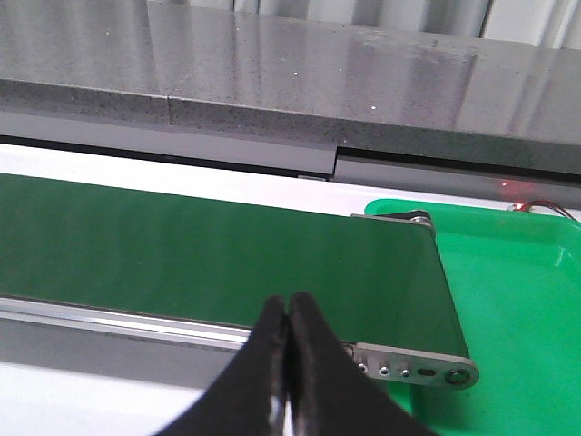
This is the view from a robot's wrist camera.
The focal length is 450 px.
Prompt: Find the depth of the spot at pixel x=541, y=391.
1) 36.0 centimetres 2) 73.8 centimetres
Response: 1

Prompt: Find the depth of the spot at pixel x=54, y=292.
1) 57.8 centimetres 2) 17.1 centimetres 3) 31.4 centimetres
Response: 3

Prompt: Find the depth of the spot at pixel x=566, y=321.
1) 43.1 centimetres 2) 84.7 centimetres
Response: 1

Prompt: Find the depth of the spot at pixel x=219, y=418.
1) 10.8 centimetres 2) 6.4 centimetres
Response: 2

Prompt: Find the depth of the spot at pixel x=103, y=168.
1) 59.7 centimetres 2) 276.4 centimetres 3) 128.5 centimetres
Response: 1

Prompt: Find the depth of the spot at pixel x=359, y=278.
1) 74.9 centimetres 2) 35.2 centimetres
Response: 2

